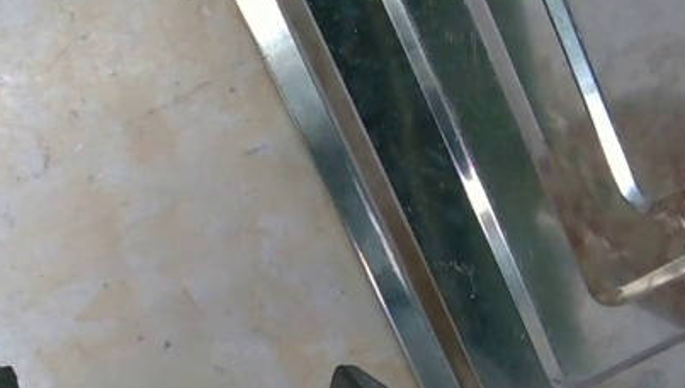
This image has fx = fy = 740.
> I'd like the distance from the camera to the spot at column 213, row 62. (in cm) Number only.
22.3
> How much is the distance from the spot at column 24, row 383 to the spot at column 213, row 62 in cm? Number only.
11.7
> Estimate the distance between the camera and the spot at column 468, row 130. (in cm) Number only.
24.0
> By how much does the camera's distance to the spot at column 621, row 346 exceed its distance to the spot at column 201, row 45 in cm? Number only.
3.8
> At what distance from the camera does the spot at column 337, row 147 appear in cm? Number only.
23.2
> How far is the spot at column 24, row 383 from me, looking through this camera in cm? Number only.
21.7
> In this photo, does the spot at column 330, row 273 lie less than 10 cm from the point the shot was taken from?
No.
